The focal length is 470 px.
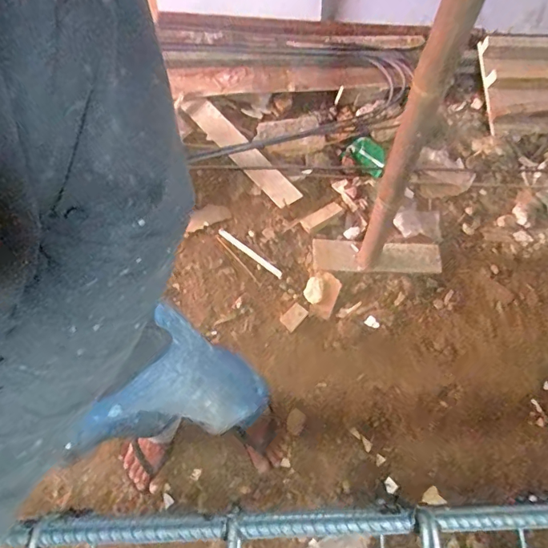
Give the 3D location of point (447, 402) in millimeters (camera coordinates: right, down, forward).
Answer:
(477, 354, 1291)

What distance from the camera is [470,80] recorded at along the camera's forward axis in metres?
1.760

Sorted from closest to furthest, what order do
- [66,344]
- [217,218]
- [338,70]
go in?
[66,344]
[217,218]
[338,70]

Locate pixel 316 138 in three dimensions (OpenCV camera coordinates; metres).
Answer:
(0.147, -0.476, 1.643)

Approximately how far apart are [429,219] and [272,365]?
68.4 cm

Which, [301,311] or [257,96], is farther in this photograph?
[257,96]

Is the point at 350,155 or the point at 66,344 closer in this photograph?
the point at 66,344

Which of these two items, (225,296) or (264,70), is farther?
(264,70)

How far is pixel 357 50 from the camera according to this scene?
167.5 cm

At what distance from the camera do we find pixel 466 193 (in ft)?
5.165

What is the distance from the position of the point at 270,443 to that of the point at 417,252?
2.363 feet

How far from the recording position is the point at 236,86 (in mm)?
1712

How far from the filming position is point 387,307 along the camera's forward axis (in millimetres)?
1382

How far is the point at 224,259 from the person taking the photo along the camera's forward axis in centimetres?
143.3

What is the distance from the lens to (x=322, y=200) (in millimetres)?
1537

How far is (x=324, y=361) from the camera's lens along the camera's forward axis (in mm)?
1320

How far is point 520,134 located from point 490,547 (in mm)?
1273

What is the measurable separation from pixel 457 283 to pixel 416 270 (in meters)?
0.126

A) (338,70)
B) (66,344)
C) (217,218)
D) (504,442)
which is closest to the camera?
(66,344)

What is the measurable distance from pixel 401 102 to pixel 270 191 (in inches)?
22.52

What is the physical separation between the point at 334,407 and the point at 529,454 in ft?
1.719

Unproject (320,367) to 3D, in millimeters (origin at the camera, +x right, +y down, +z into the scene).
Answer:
(131, 261, 1313)

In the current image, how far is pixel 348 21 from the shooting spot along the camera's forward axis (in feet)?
5.495
